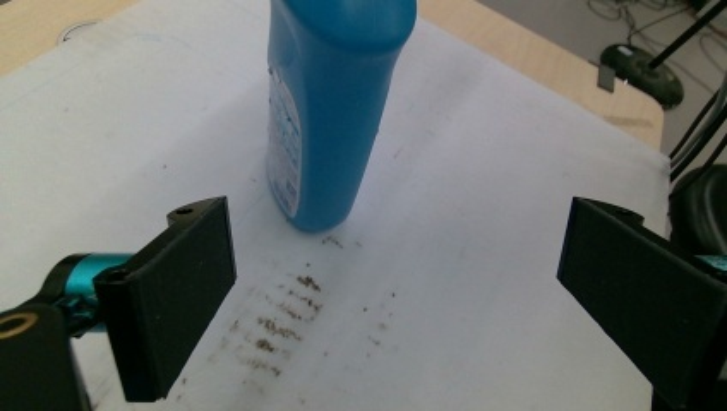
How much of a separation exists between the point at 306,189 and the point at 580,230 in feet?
0.47

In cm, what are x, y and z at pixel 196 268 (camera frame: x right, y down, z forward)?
(-3.7, 1.4, 8.3)

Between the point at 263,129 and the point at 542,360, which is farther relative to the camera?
the point at 263,129

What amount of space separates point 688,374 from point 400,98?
0.30 metres

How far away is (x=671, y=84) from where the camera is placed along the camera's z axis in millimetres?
1625

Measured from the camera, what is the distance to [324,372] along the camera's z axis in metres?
0.22

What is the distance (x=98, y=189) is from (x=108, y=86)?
0.297 ft

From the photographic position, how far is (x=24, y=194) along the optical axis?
8.97 inches

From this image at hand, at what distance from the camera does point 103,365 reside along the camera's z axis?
0.20 metres

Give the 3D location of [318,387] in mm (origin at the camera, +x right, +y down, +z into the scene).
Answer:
(-26, 104, 212)

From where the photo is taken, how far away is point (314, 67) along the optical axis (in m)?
0.14

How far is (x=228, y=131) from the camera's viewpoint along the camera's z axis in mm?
281

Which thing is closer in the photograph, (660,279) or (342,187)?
(660,279)

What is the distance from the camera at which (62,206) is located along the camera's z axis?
0.23m

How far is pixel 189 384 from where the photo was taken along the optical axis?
0.20 meters

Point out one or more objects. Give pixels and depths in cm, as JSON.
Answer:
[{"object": "bottle", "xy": [331, 103], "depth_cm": 15.3}]

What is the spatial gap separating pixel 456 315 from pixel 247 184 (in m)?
0.17

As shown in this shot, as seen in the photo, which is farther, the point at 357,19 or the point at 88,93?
the point at 88,93
